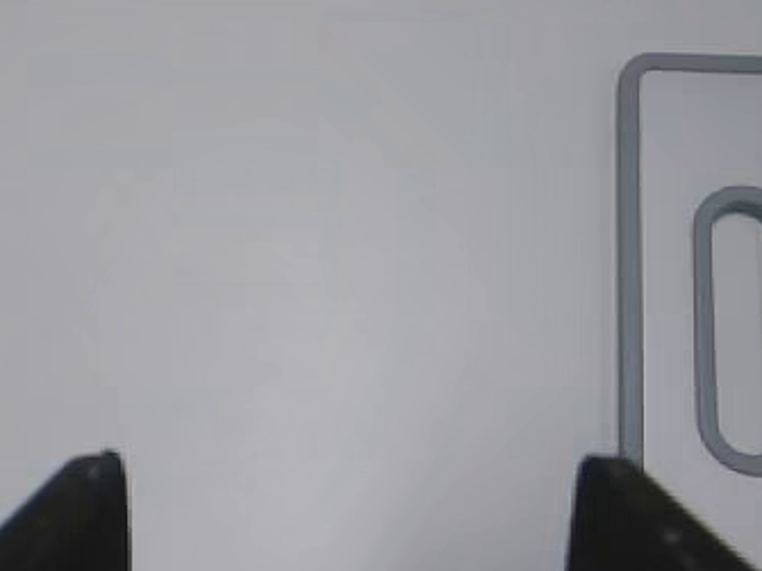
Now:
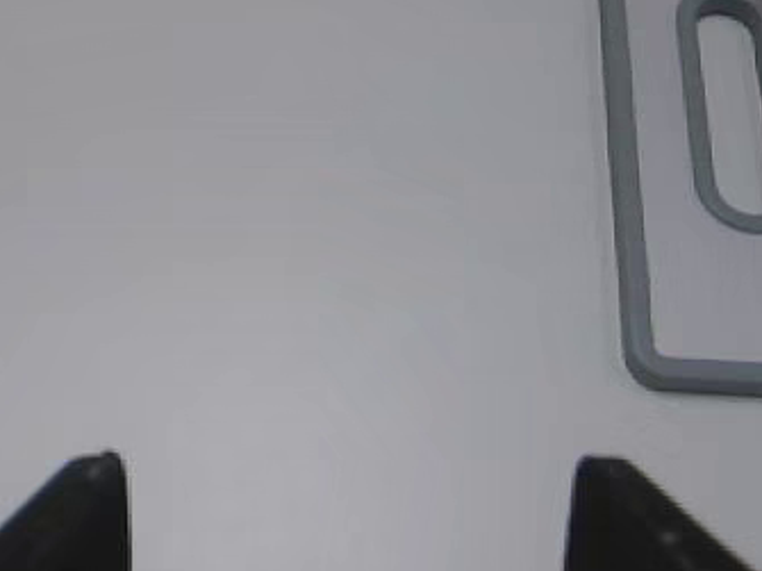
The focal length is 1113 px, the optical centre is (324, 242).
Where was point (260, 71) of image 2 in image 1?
[280, 278]
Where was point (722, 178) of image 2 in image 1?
[723, 409]
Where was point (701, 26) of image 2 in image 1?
[717, 228]
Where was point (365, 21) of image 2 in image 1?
[382, 220]
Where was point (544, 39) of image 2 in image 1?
[559, 243]
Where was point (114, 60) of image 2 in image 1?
[142, 264]
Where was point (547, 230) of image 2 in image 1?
[551, 459]
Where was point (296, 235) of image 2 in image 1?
[313, 459]
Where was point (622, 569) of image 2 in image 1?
on the gripper
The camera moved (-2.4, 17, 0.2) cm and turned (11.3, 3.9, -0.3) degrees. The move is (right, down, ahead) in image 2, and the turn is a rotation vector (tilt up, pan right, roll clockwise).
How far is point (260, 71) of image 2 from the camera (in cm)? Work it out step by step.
In image 1: (280, 278)
Lens distortion: small
With the camera's turn undone = (280, 278) rotated by (-11.3, -3.9, 0.3) degrees = (201, 502)
Disparity in y = 502 - 71 = 431 px
Pixels from centre = 502 - 242 = 260 px
Depth = (focal length × move down - pixels from centre × move ahead) / disparity = (1113 × 17 - 260 × 0.2) / 431 = (18921 - 52) / 431 = 18869 / 431 = 43.8 cm
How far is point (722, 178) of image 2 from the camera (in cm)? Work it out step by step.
In image 1: (723, 409)
Lens distortion: small
With the camera's turn undone = (723, 409) rotated by (-11.3, -3.9, 0.3) degrees = (656, 639)
Disparity in y = 639 - 178 = 461 px
Pixels from centre = 639 - 242 = 397 px
Depth = (focal length × move down - pixels from centre × move ahead) / disparity = (1113 × 17 - 397 × 0.2) / 461 = (18921 - 79.4) / 461 = 18841.6 / 461 = 40.9 cm
